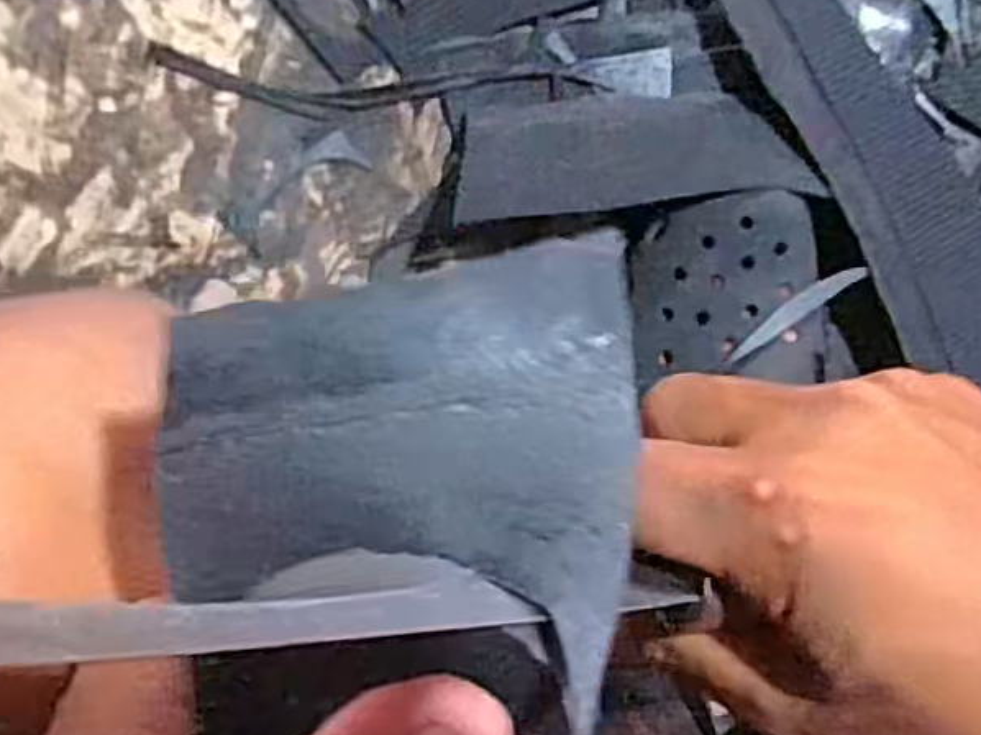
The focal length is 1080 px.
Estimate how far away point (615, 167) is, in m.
0.563
